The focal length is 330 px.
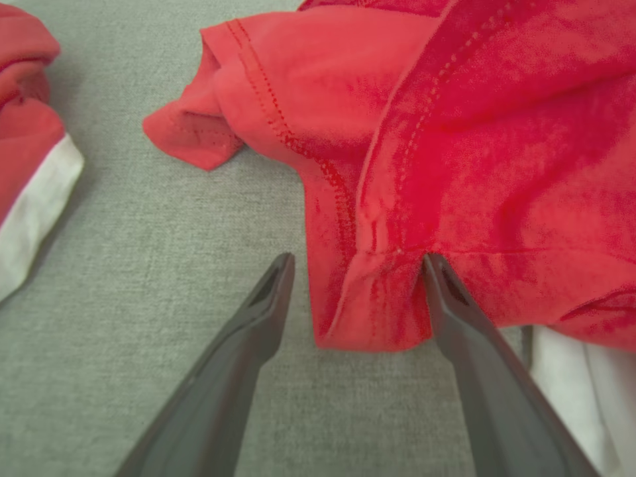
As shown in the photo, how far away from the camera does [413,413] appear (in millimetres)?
87

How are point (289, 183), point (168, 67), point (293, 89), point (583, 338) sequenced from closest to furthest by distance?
point (583, 338)
point (293, 89)
point (289, 183)
point (168, 67)

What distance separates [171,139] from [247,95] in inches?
1.42

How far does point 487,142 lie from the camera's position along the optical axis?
3.46 inches

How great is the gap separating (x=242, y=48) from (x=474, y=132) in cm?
8.4

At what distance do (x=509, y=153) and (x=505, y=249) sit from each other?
2.8cm

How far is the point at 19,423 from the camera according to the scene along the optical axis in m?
0.097

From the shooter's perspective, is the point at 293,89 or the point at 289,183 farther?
the point at 289,183

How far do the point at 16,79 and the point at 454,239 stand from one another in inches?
6.32

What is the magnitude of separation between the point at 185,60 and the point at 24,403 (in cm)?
15.3

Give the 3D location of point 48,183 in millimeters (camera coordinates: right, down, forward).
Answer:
(-88, -18, 112)

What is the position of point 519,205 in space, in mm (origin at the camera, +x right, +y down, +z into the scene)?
(58, -9, 87)

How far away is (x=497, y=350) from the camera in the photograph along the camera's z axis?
6.4 centimetres

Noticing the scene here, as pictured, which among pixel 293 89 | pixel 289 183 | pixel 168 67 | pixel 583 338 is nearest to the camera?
pixel 583 338

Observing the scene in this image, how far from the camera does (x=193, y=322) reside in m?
0.103

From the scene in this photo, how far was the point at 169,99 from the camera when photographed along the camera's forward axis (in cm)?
15.1

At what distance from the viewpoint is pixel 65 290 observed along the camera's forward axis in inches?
4.43

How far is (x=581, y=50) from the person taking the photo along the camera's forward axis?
0.071 m

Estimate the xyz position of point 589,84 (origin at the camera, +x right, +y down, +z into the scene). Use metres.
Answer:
(0.072, -0.041, 0.077)

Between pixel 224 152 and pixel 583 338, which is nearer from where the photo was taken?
pixel 583 338

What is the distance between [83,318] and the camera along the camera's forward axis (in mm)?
108

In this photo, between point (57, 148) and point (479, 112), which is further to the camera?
point (57, 148)

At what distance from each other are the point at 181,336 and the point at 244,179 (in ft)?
0.190
